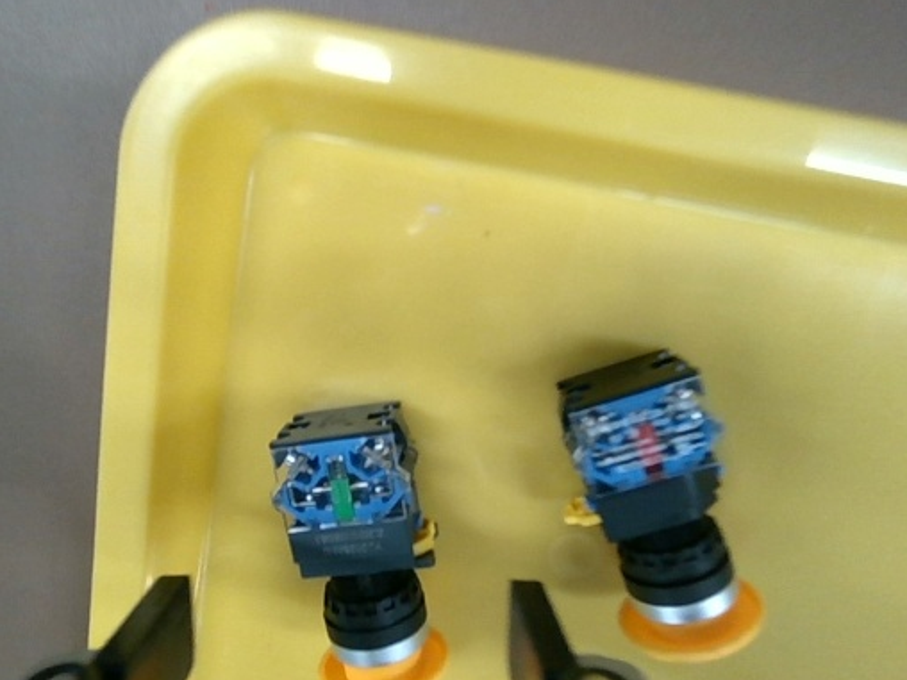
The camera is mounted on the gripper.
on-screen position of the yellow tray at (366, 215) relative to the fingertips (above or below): above
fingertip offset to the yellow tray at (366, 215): 0 centimeters right, 9 centimeters up and 4 centimeters forward
